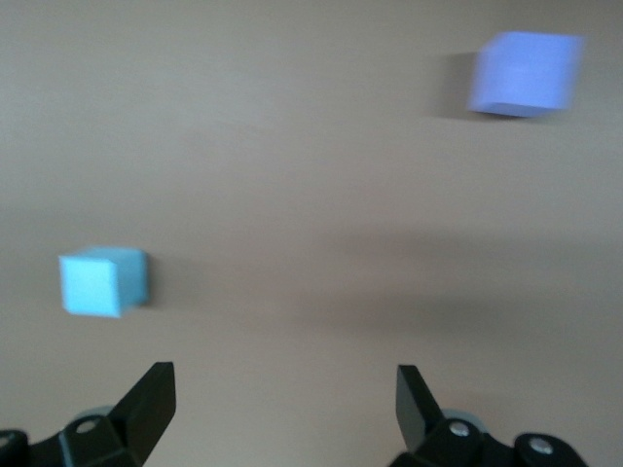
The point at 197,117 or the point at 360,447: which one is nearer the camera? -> the point at 197,117
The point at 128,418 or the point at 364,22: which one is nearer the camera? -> the point at 128,418
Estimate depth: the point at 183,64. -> 0.405 m
